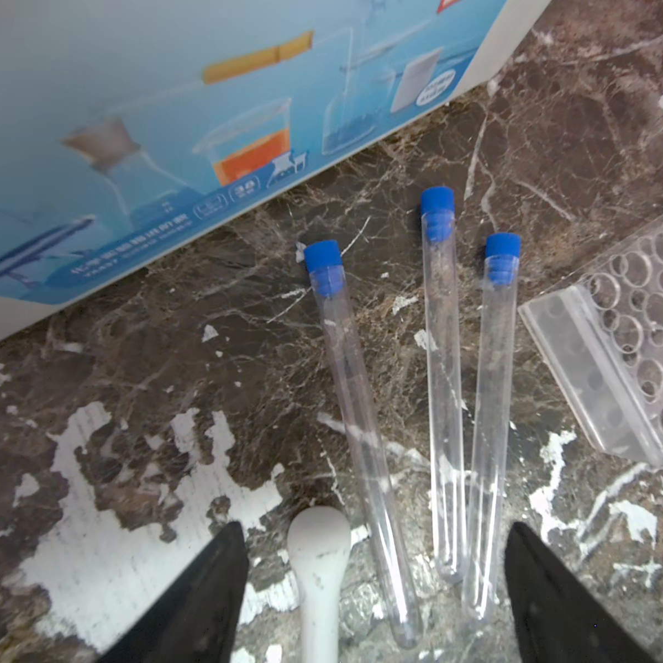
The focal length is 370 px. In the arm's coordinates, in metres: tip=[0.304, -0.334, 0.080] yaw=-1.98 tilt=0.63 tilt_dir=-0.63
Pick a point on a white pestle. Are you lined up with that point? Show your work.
White pestle: pixel (317, 575)
Going straight down, the gripper lands at: (344, 480)
Offset right in the image ≈ -0.012 m
Offset up in the image ≈ -0.026 m
Image right, in the arm's axes = (cos(yaw), sin(yaw)) = (cos(-1.98), sin(-1.98)) = (-0.398, -0.917)
Image up, in the arm's axes = (-sin(yaw), cos(yaw)) = (0.917, -0.398)
Move = offset right × image right + offset up × image up = -0.012 × (-0.398, -0.917) + (-0.026) × (0.917, -0.398) = (-0.019, 0.021) m
Goal = tip + move = (0.304, -0.334) + (-0.019, 0.021) = (0.285, -0.313) m
Distance to move = √((-0.019)² + 0.021²) = 0.028 m
Lined up (within 0.02 m)? 0.028 ≥ 0.02, so no
